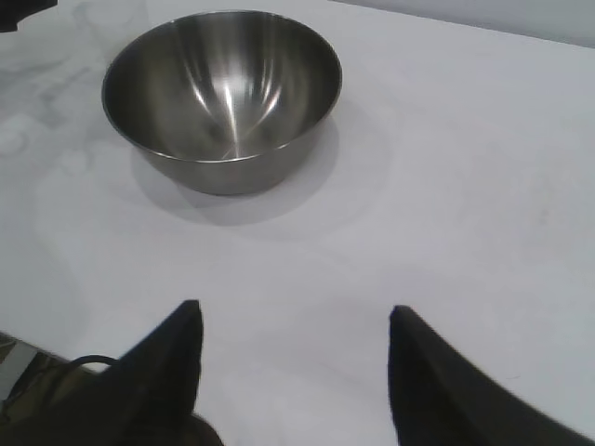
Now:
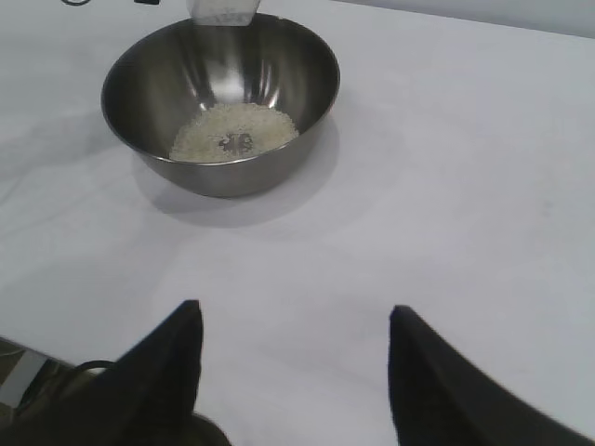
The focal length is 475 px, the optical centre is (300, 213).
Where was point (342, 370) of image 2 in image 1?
[336, 371]
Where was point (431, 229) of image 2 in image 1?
[429, 234]
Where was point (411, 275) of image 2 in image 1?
[407, 278]
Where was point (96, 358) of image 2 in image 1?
[92, 353]
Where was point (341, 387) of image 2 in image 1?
[335, 389]
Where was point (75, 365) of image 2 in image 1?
[70, 360]
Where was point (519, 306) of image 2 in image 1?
[514, 312]
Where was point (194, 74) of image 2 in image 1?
[196, 71]
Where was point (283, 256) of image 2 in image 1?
[279, 256]
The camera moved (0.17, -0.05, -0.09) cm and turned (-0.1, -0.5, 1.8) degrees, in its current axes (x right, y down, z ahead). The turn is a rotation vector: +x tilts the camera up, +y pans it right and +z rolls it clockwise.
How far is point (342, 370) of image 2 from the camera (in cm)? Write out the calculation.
In image 1: (336, 371)
Lens distortion: small
With the camera's turn undone = (336, 371) rotated by (0.1, 0.5, -1.8) degrees = (345, 369)
Disparity in x = 345 - 342 = 3 px, too small to triangulate
Depth ~ 32.1 cm
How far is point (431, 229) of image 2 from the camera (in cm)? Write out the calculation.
In image 1: (429, 234)
Lens distortion: small
With the camera's turn undone = (429, 234) rotated by (0.1, 0.5, -1.8) degrees = (434, 229)
Disparity in x = 434 - 431 = 3 px, too small to triangulate
Depth ~ 38.9 cm
